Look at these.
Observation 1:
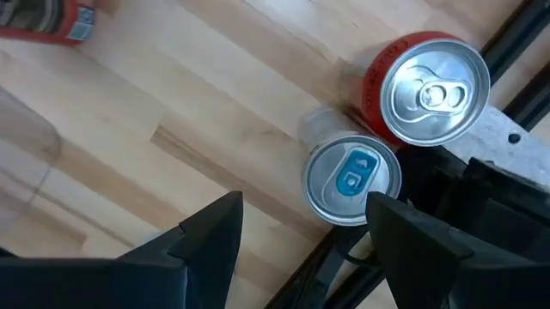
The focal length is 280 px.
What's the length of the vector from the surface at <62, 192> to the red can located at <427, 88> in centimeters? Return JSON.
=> {"answer_cm": 38}
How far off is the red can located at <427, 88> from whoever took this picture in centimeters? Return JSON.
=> {"answer_cm": 14}
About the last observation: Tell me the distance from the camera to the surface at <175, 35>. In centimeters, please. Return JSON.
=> {"answer_cm": 26}
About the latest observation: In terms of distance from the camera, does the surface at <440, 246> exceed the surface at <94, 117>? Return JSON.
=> {"answer": false}
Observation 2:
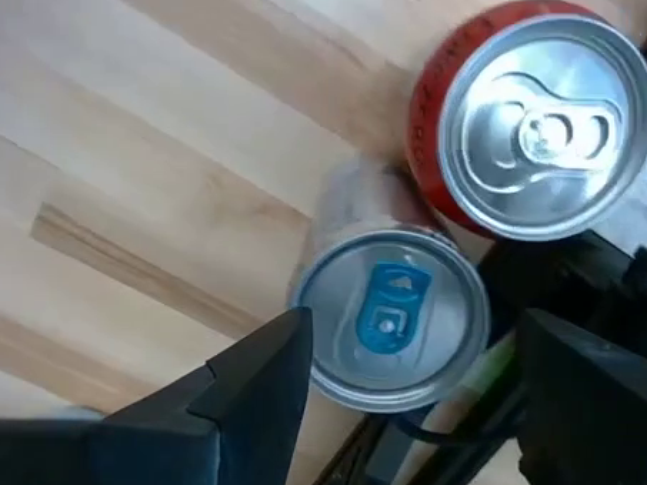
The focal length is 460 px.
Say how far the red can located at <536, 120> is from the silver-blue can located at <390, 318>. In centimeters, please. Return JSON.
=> {"answer_cm": 6}
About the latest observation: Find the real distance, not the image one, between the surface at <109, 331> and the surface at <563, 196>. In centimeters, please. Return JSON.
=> {"answer_cm": 26}
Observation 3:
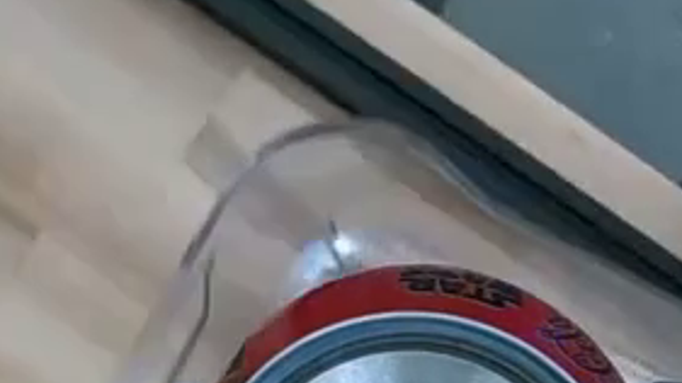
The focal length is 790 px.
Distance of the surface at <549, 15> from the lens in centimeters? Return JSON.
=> {"answer_cm": 115}
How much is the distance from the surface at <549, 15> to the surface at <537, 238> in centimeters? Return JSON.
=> {"answer_cm": 94}
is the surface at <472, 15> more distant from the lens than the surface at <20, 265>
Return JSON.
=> {"answer": true}
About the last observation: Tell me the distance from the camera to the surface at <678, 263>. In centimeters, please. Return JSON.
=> {"answer_cm": 26}
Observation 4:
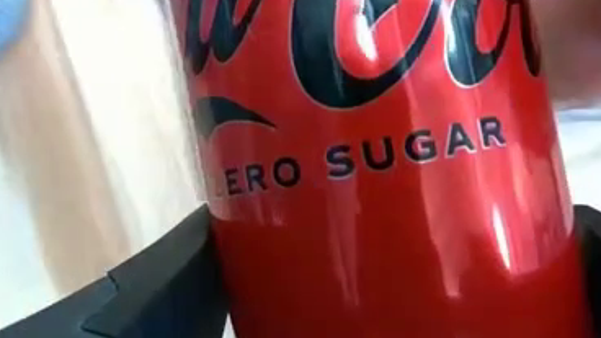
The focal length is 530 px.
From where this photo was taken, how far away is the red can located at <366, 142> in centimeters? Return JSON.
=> {"answer_cm": 7}
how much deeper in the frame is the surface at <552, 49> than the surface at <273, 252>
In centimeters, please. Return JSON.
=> {"answer_cm": 5}
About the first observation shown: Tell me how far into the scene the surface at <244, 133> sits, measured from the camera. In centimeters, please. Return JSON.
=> {"answer_cm": 28}
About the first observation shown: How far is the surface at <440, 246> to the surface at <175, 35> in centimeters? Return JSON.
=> {"answer_cm": 27}
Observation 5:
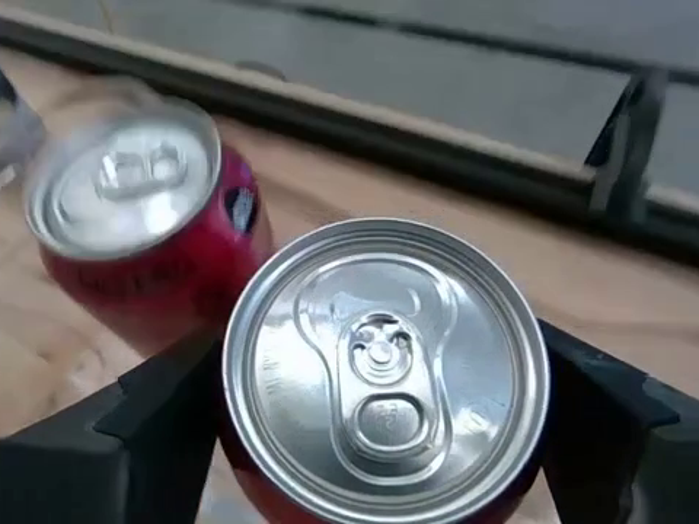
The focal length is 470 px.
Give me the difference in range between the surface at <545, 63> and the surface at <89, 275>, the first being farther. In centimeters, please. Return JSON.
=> {"answer_cm": 150}
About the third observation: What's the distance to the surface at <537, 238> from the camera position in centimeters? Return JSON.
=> {"answer_cm": 27}
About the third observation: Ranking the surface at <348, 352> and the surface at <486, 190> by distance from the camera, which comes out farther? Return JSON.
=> {"answer": "surface at <486, 190>"}
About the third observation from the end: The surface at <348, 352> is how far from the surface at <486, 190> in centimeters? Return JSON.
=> {"answer_cm": 18}
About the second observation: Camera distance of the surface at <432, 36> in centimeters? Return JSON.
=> {"answer_cm": 21}
